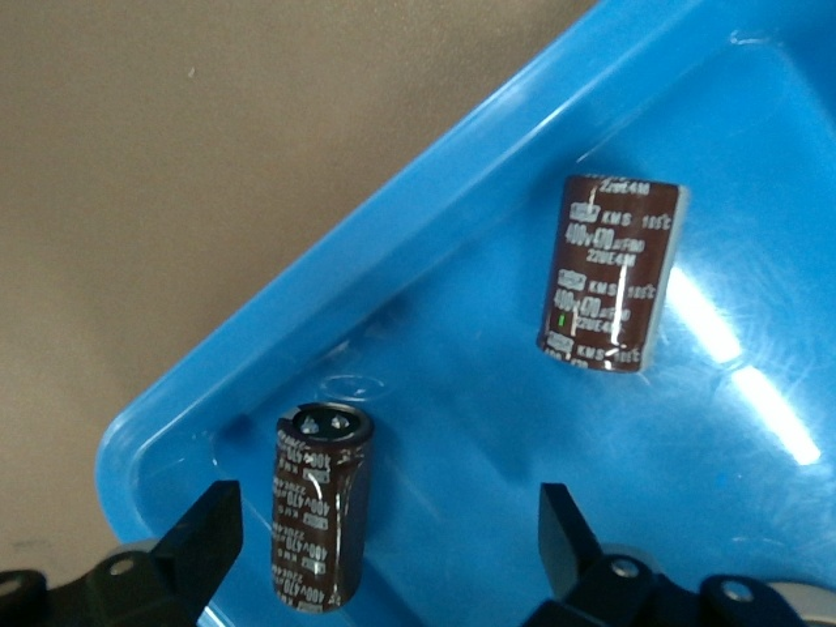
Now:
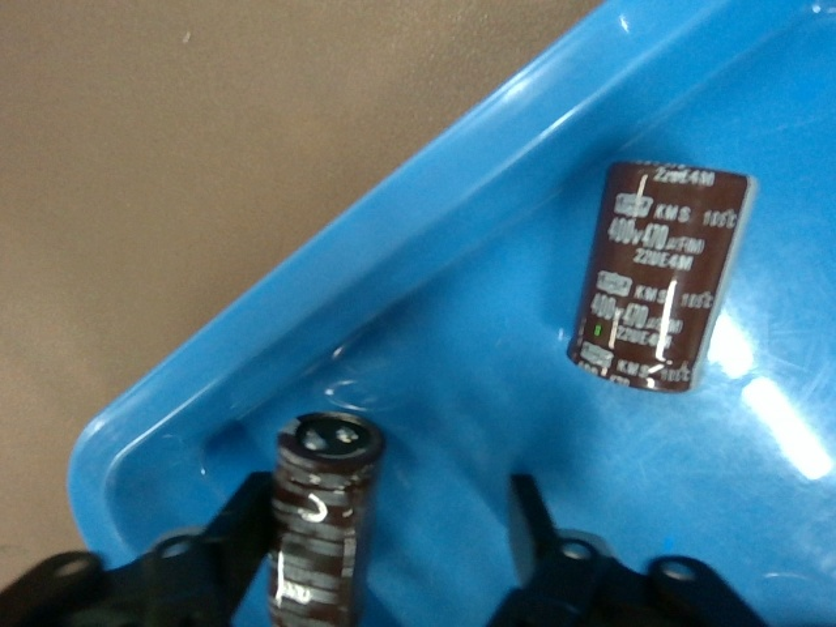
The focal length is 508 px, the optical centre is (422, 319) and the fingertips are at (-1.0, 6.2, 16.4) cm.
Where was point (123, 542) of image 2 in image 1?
[147, 528]
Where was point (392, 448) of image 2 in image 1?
[380, 432]
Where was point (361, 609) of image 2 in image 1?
[357, 577]
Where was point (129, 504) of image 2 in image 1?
[151, 493]
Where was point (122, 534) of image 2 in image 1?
[145, 521]
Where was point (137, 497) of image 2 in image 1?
[158, 486]
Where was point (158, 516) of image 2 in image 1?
[177, 502]
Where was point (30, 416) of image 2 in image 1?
[53, 418]
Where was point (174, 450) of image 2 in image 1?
[189, 441]
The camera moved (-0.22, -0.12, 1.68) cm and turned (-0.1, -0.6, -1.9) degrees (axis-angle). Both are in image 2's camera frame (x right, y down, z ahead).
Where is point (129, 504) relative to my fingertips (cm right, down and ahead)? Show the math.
In image 1: (151, 493)
Lens distortion: small
Corrected for the turn = (151, 493) rotated by (0.1, 0.6, 1.9) degrees = (152, 482)
Shift in x = 152 - 129 = 23 px
Pixels from centre = 152 - 422 = -270 px
Depth = (focal length * move right - pixels from centre * move ahead) / shift = (508 * (-0.22) - (-270) * 1.68) / 23 = (-111.76 - (-453.6)) / 23 = 341.84 / 23 = 14.9 cm
Right of the camera = (x - centre x) * depth / focal length = (129 - 422) * 14.9 / 508 = -8.6 cm
Down from the camera = (y - centre y) * depth / focal length = (504 - 319) * 14.9 / 508 = 5.4 cm
From the fingertips = (right, down, depth) - fingertips = (-8.6, 5.4, 14.9) - (-1.0, 6.2, 16.4) = (-7.6, -0.8, -1.5) cm
Between the fingers? no
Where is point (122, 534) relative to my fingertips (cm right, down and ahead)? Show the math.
In image 1: (145, 521)
Lens distortion: small
Corrected for the turn = (145, 521) rotated by (0.1, 0.6, 1.9) degrees = (146, 510)
Shift in x = 146 - 122 = 24 px
Pixels from centre = 146 - 422 = -276 px
Depth = (focal length * move right - pixels from centre * move ahead) / shift = (508 * (-0.22) - (-276) * 1.68) / 24 = (-111.76 - (-463.68)) / 24 = 351.92 / 24 = 14.7 cm
Right of the camera = (x - centre x) * depth / focal length = (122 - 422) * 14.7 / 508 = -8.7 cm
Down from the camera = (y - centre y) * depth / focal length = (534 - 319) * 14.7 / 508 = 6.2 cm
From the fingertips = (right, down, depth) - fingertips = (-8.7, 6.2, 14.7) - (-1.0, 6.2, 16.4) = (-7.7, 0.0, -1.7) cm
Between the fingers? no
